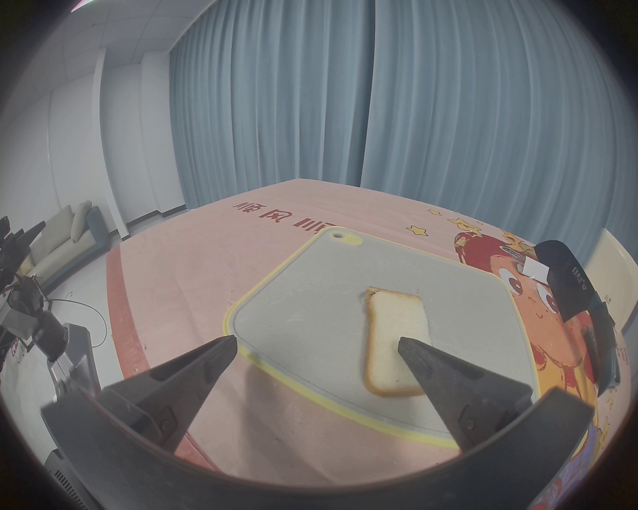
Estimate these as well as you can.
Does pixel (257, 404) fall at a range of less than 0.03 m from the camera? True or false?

False.

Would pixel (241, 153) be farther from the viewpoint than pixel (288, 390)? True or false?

True.

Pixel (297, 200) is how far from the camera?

Approx. 0.36 m.

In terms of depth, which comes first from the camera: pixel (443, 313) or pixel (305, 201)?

Pixel (443, 313).

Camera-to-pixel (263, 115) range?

Approx. 1.04 m.

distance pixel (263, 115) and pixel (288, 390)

Approx. 1.53 m.

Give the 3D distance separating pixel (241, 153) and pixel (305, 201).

Approx. 1.39 m.

